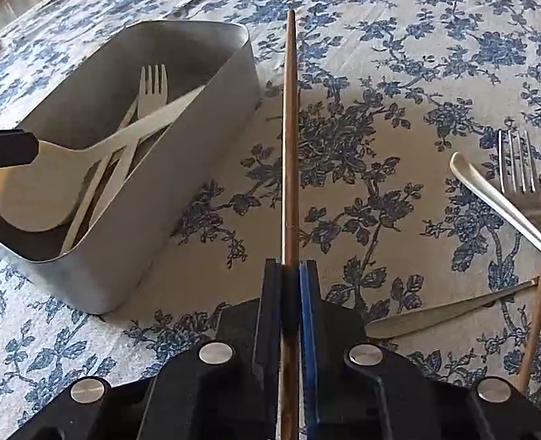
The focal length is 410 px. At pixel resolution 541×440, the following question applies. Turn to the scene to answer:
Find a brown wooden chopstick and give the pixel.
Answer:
(290, 123)

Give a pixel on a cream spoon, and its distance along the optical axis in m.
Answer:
(39, 183), 0.223 m

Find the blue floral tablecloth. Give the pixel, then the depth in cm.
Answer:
[426, 43], 31.4 cm

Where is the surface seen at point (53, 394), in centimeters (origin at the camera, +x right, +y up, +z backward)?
(-11.2, -9.3, -17.8)

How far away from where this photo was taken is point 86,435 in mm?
59

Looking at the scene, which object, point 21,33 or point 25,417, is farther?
point 21,33

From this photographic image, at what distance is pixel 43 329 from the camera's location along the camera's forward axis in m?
0.202

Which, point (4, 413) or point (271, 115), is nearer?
point (4, 413)

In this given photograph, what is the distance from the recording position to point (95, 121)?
293mm

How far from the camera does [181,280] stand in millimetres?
212

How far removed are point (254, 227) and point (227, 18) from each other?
0.270 meters

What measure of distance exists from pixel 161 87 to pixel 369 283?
0.213m

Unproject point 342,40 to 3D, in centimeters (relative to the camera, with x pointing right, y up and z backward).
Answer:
(6.2, 15.6, -33.1)

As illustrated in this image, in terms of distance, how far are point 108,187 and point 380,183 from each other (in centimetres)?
16.6

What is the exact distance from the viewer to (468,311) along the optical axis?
6.95 inches

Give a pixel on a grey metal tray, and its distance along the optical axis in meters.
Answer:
(186, 150), 0.220 meters

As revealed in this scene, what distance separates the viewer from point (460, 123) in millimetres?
251

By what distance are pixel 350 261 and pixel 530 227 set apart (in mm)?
98

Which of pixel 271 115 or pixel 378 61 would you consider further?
pixel 378 61

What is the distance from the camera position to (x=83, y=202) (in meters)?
0.242

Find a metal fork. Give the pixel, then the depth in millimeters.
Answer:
[519,163], 222 millimeters

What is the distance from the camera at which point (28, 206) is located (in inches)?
8.54
